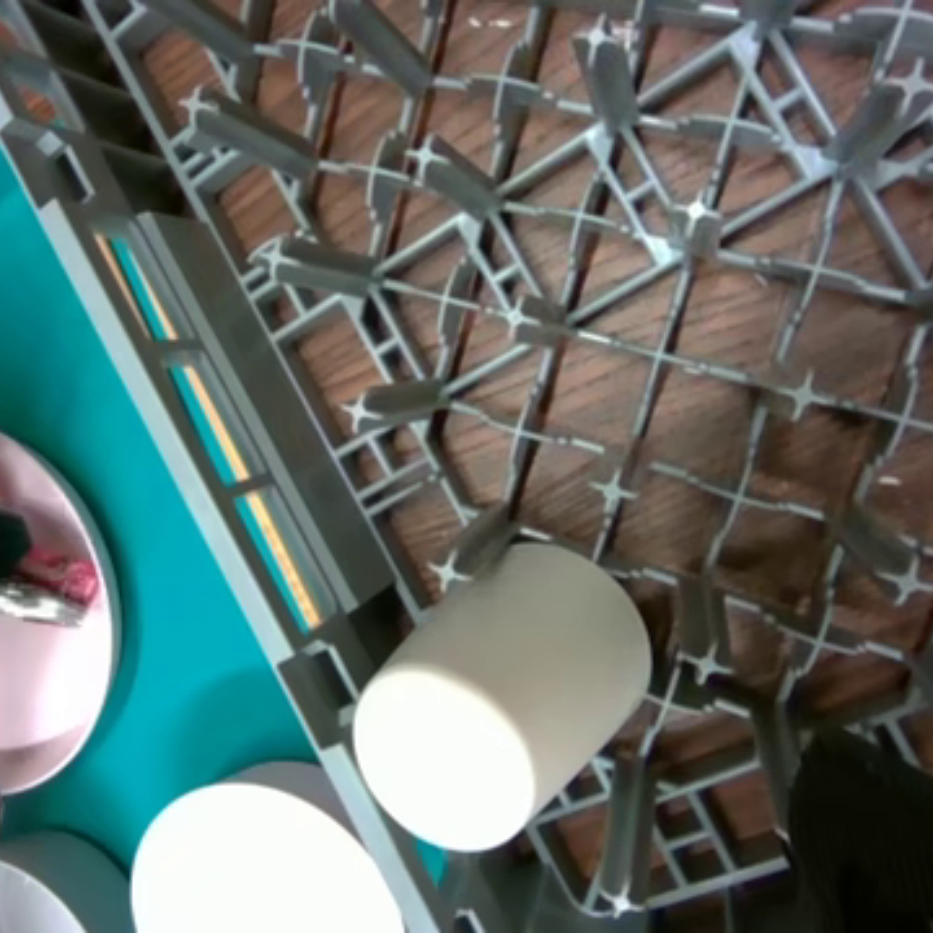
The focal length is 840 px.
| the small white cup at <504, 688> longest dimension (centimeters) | 10.4 |
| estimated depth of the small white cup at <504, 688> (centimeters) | 22.6 |
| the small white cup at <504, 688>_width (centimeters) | 6.3 |
